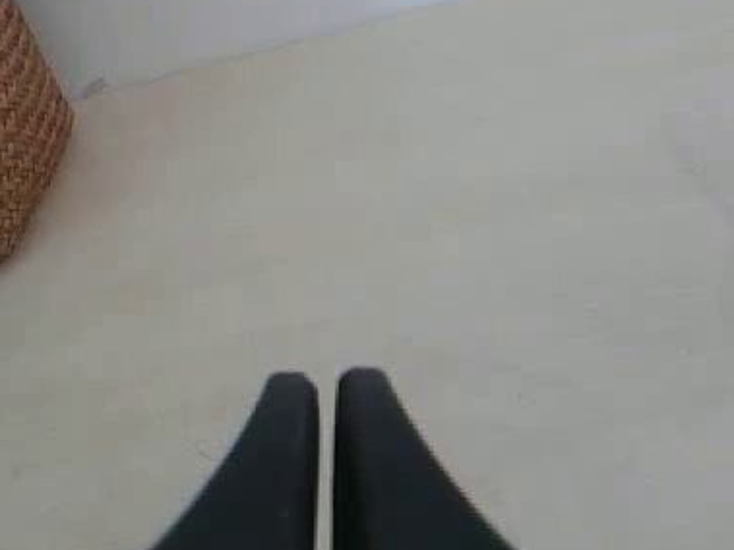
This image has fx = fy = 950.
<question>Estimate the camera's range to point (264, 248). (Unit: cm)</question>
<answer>47.3</answer>
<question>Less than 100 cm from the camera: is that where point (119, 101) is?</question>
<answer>Yep</answer>
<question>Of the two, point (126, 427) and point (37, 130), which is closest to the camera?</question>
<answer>point (126, 427)</answer>
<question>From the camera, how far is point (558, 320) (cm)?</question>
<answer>38.3</answer>
